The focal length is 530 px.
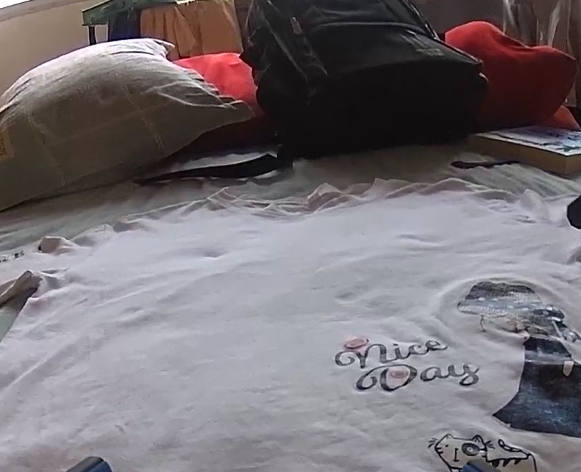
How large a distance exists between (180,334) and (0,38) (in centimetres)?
271.1

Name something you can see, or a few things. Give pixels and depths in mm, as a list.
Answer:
- black backpack [357, 65]: 717 mm
- grey pillow [100, 122]: 764 mm
- book [549, 147]: 776 mm

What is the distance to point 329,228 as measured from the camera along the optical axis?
0.471 meters

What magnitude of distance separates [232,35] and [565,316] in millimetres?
1826

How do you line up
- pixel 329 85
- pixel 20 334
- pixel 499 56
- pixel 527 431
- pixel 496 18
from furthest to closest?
pixel 496 18
pixel 499 56
pixel 329 85
pixel 20 334
pixel 527 431

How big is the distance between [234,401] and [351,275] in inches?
6.18

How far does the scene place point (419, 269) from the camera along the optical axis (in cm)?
38.7

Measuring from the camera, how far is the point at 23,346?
314 millimetres

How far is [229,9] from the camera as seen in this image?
1.894 m

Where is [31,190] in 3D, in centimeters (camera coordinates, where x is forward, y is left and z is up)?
(72.6, 38.3, 8.2)

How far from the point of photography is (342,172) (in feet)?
2.270

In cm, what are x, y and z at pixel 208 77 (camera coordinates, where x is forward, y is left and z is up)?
(109.0, 17.0, 34.2)

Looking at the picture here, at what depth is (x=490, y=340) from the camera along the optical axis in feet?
0.958

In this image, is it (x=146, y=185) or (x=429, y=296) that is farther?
(x=146, y=185)

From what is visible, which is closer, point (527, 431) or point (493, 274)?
point (527, 431)

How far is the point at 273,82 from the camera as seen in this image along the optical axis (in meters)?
0.779

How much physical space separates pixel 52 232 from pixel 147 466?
1.420 ft

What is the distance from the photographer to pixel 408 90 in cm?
75.1
